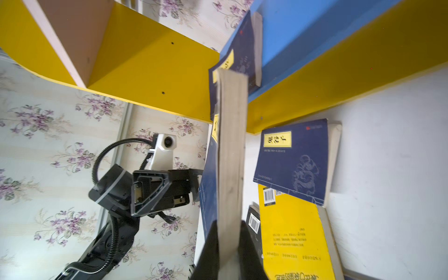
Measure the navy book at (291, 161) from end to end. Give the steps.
Real span ≈ 12.7 cm
Edges: (288, 193), (296, 124)
Apparent span = sqrt((296 - 288)^2 + (193 - 124)^2) = 69 px
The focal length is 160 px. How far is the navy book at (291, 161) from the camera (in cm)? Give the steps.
Depth = focal length * real span / apparent span = 160 * 12.7 / 69 = 29.4 cm
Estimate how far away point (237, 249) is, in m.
0.07
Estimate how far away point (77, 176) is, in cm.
62.1
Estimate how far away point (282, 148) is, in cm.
33.8
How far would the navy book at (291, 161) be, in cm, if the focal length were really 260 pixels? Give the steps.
Depth = focal length * real span / apparent span = 260 * 12.7 / 69 = 47.9 cm
